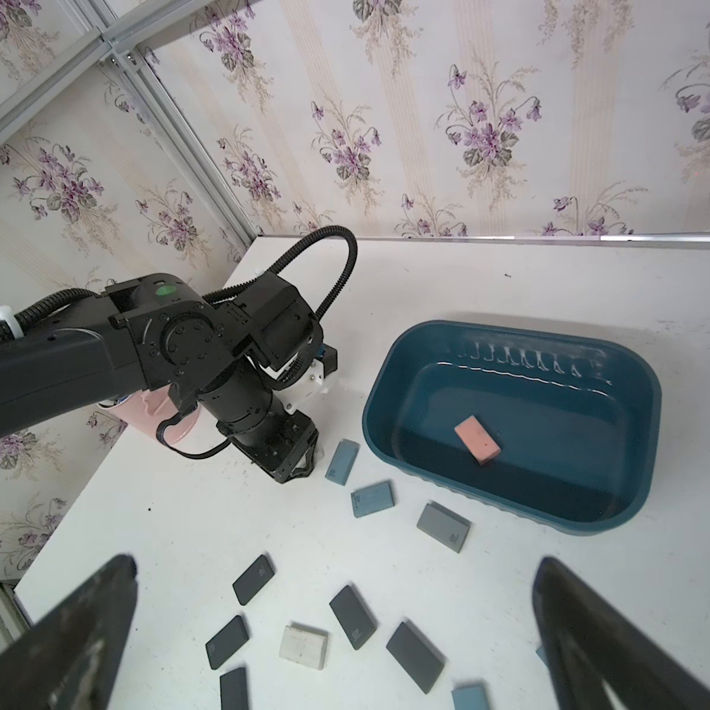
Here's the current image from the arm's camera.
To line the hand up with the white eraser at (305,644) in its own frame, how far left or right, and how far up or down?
2.2 centimetres to the left, then 31.9 centimetres down
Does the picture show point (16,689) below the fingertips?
Yes
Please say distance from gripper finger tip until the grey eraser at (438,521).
About 33.3 centimetres
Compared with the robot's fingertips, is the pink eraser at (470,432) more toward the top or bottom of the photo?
Top
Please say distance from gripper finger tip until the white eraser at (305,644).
About 35.9 centimetres
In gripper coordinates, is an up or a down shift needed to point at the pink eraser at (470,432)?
Down
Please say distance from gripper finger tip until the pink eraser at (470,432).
About 36.1 centimetres
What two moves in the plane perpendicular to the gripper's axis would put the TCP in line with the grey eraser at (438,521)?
10.8 centimetres to the right, then 22.5 centimetres down
